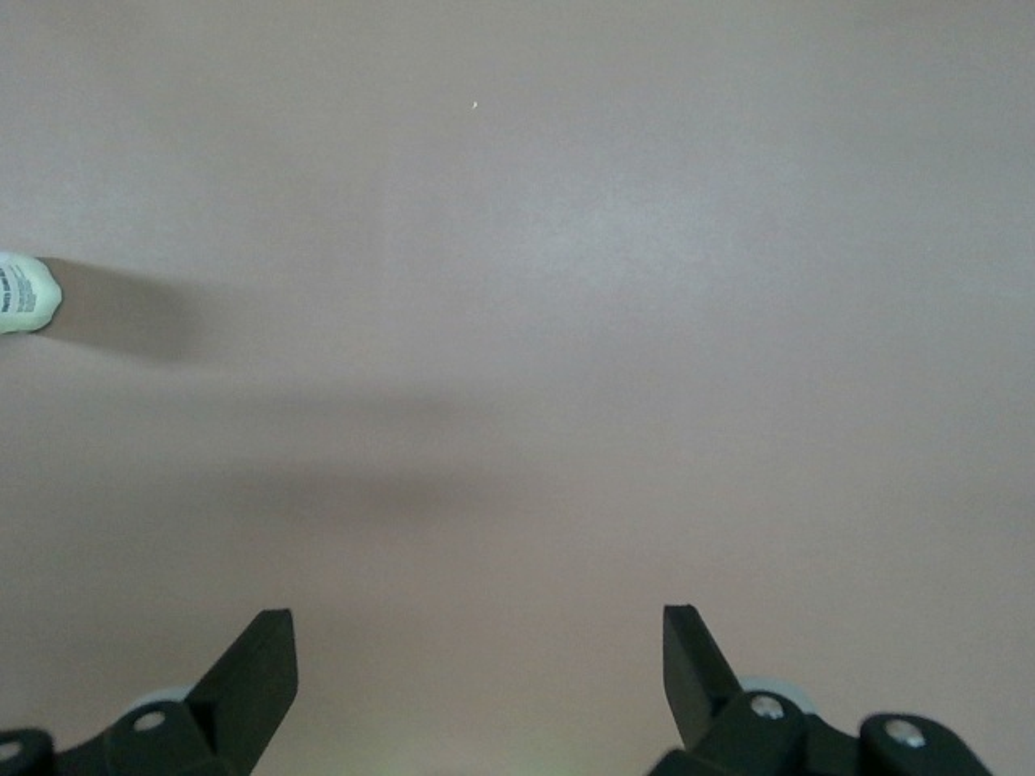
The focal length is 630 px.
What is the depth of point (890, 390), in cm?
62.1
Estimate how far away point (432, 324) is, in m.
0.597
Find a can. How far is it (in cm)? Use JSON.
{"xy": [25, 295], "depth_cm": 52.7}
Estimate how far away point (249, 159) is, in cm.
57.1
